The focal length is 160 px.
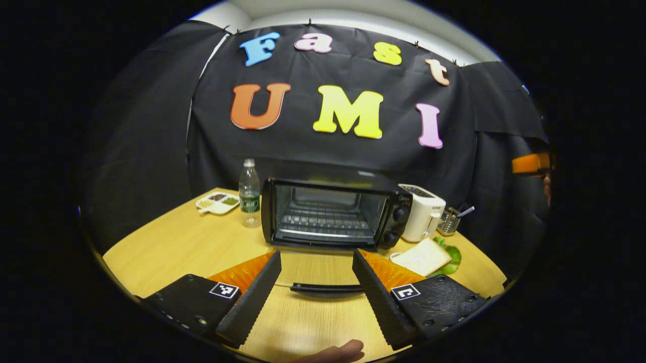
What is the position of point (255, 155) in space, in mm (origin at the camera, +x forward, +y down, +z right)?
(720, -164, -314)

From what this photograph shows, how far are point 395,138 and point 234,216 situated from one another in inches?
30.68

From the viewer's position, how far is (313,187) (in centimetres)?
30.0

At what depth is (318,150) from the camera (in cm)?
72.9

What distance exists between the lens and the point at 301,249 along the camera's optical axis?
34.6 centimetres

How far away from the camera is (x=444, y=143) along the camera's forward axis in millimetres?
684

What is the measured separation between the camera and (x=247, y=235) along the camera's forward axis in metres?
0.367

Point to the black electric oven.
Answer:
[332,214]

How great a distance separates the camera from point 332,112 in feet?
2.244

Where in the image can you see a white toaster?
(422,218)

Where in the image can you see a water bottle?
(249, 192)

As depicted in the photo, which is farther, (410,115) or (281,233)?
(410,115)

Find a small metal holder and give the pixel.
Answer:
(448, 220)

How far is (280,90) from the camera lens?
64.1 cm

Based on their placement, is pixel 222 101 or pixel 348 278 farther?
pixel 222 101

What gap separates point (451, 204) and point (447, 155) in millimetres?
330

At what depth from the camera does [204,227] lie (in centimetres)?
35.9

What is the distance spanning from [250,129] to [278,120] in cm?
14.8

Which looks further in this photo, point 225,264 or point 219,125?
point 219,125

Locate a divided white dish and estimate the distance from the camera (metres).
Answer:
(218,202), 0.501 metres

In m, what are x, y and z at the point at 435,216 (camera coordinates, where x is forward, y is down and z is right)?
(0.353, 0.095, 0.312)

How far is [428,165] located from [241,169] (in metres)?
0.964
